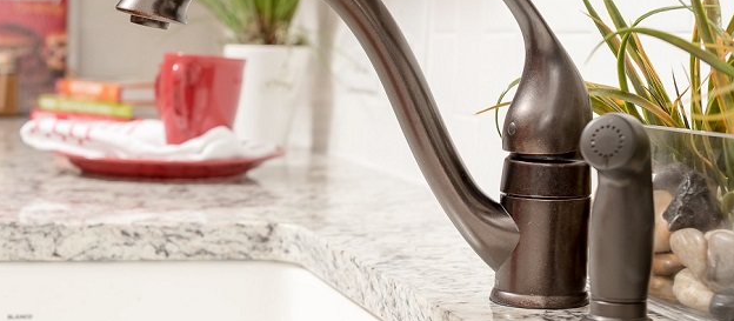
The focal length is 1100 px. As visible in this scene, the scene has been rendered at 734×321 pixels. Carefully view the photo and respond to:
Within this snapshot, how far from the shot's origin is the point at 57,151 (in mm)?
1355

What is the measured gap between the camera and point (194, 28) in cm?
231

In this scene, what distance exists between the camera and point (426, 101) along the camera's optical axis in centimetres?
71

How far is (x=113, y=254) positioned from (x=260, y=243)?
14 centimetres

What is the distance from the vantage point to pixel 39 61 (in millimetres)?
2215

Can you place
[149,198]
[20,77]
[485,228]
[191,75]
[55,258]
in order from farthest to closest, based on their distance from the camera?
[20,77] → [191,75] → [149,198] → [55,258] → [485,228]

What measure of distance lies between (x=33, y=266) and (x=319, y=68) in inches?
34.1

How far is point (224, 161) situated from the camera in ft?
4.40

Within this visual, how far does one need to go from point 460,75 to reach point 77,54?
1.23m

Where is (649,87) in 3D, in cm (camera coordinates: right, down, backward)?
(19, -5, -73)

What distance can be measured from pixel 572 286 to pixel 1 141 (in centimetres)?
125

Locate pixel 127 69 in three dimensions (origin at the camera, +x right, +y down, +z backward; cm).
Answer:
(-51, -19, -233)

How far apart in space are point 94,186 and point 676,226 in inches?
31.9

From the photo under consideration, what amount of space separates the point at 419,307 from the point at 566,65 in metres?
0.19

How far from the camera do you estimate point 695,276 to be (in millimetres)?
631

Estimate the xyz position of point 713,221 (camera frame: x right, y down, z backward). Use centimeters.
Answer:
(19, 3, -61)

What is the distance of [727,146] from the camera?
1.98ft

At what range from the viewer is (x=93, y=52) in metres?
2.32

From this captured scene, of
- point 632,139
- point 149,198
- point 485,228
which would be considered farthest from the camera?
point 149,198

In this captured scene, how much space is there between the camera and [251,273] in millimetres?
1055

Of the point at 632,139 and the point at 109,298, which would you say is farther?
the point at 109,298

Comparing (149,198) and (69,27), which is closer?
(149,198)

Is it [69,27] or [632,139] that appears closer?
[632,139]
